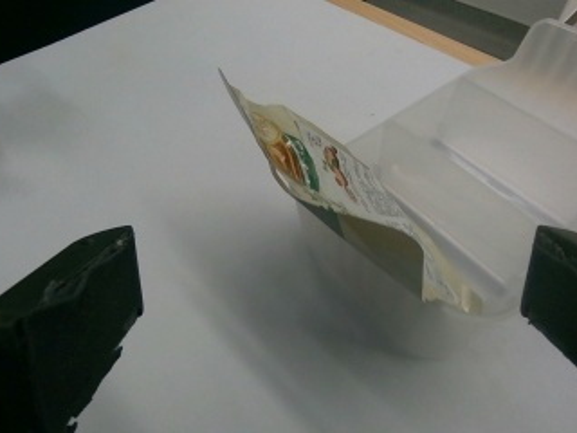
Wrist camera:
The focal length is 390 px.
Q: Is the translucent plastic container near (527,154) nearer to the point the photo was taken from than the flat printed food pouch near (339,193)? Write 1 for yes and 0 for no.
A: 0
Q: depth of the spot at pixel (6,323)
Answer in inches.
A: Somewhere near 2.1 inches.
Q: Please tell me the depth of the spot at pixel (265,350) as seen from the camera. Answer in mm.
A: Its depth is about 245 millimeters.
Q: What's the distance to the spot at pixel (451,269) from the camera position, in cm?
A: Around 26.8 centimeters.
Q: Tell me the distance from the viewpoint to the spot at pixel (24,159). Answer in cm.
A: Around 35.8 centimeters.
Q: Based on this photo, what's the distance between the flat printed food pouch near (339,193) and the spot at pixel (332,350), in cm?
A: Close to 10.4 centimeters.
